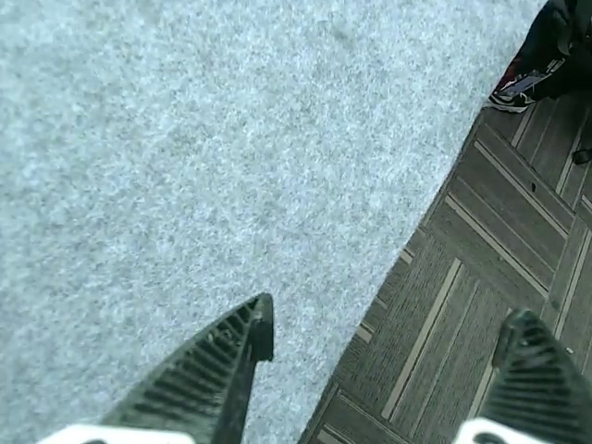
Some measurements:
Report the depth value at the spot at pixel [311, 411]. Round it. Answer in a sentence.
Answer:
That's 18 cm.
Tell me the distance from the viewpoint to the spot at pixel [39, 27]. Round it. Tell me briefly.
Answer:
16 cm, roughly.
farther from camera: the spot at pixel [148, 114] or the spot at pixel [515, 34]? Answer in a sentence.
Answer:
The spot at pixel [515, 34] is deeper.
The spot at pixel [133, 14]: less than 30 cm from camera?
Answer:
Yes.
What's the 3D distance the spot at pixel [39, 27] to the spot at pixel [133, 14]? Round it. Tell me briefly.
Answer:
roughly 4 cm
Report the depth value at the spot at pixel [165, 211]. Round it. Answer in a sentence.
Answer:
The spot at pixel [165, 211] sits about 17 cm away.
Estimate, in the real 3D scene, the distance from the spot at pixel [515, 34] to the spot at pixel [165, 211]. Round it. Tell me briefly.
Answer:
~28 cm
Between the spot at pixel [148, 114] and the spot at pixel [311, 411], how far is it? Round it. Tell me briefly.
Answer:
Around 15 cm, point to point.
